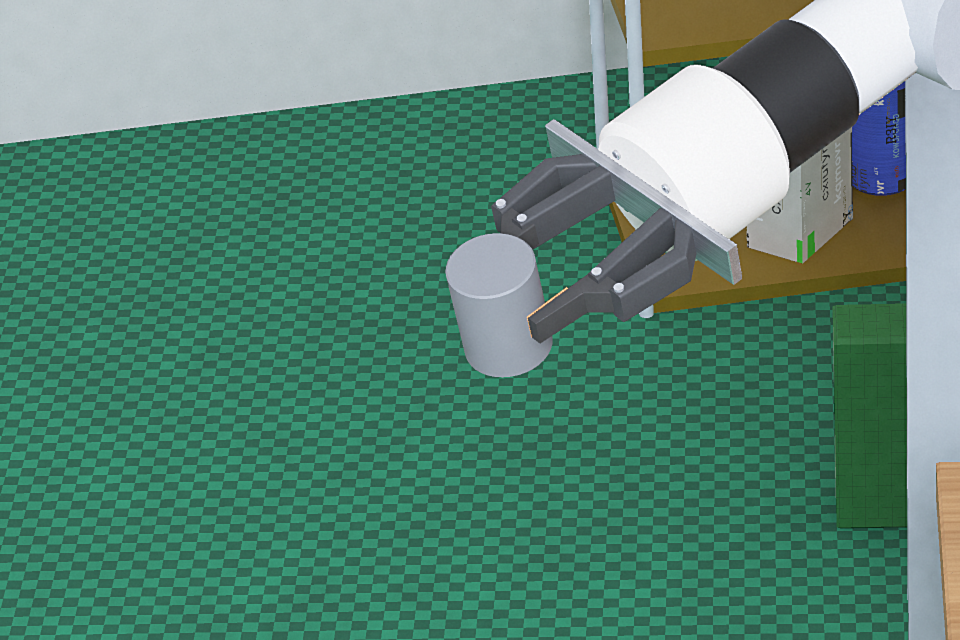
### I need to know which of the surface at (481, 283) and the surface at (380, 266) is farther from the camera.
the surface at (380, 266)

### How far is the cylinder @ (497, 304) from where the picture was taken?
approximately 184 centimetres

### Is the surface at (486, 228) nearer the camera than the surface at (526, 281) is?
no

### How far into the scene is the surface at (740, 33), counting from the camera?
approximately 395 centimetres

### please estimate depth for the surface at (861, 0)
approximately 193 centimetres

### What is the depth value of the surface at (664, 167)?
approximately 187 centimetres

